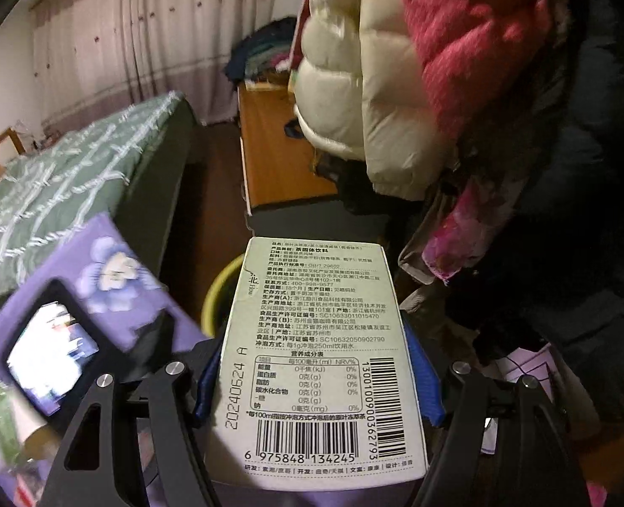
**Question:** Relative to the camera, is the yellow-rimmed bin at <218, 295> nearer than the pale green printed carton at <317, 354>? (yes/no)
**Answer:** no

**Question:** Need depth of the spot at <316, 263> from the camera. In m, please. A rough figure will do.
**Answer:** 0.12 m

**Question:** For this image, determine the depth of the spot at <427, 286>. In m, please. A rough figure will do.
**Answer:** 0.45 m

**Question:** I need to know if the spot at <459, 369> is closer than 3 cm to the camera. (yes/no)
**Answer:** no

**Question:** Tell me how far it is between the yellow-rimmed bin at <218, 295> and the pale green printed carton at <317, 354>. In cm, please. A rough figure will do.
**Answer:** 27 cm

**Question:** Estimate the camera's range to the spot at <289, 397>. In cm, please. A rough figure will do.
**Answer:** 8 cm

